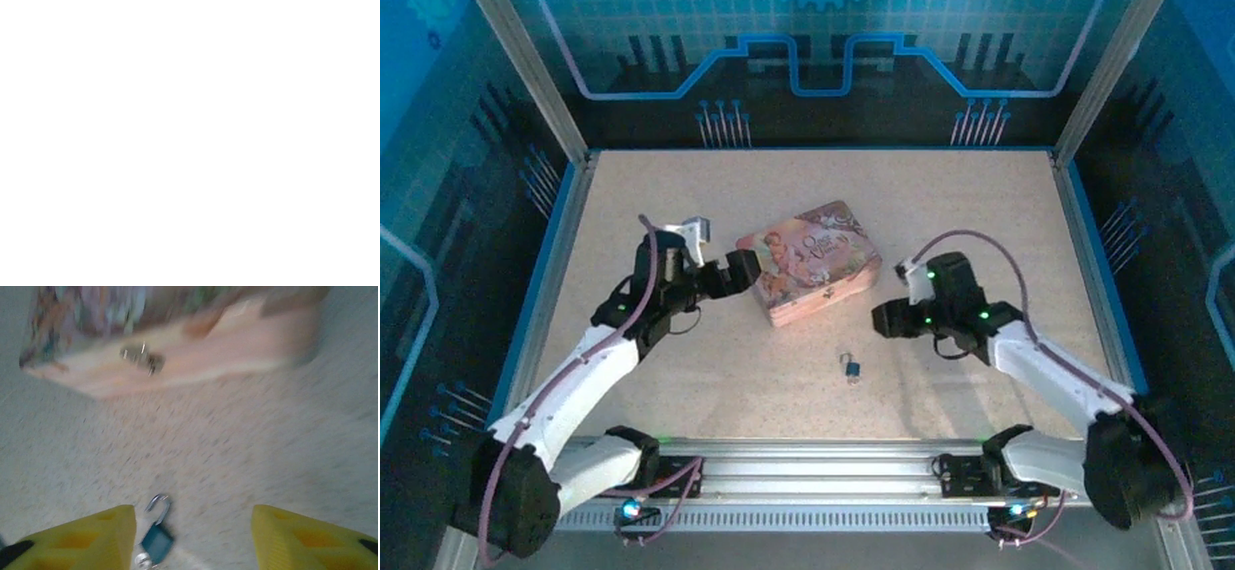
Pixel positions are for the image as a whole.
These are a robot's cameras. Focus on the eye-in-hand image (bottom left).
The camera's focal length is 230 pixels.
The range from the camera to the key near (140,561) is 20.9cm.
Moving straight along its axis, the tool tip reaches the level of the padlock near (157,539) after 6.8cm.
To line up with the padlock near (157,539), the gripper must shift left.
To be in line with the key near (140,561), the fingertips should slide 4.6cm left.
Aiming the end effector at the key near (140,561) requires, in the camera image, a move down.
